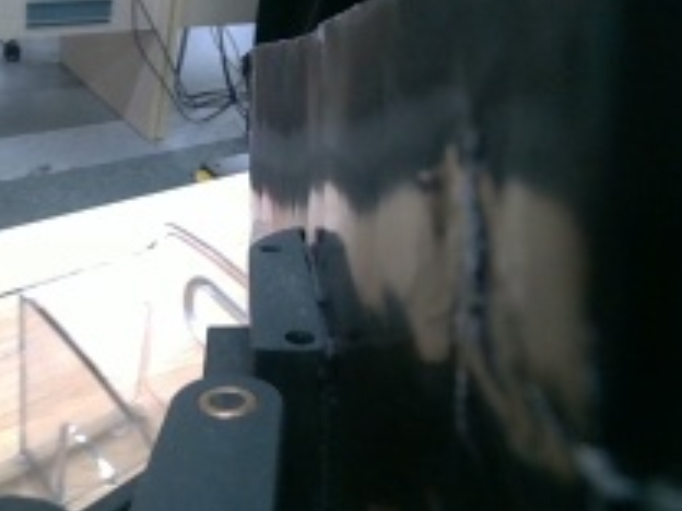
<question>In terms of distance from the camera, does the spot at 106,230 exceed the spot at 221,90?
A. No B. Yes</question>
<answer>A</answer>
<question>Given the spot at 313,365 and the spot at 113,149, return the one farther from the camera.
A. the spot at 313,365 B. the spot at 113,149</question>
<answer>B</answer>
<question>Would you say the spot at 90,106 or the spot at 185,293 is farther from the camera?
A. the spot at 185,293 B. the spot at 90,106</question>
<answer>B</answer>
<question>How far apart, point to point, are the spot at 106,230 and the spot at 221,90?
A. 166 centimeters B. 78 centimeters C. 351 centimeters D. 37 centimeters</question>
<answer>A</answer>
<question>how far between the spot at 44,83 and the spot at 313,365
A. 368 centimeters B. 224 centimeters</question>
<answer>B</answer>
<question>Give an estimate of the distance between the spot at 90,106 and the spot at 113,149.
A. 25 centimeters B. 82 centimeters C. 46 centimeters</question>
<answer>A</answer>
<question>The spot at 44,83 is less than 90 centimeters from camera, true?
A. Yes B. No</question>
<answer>B</answer>
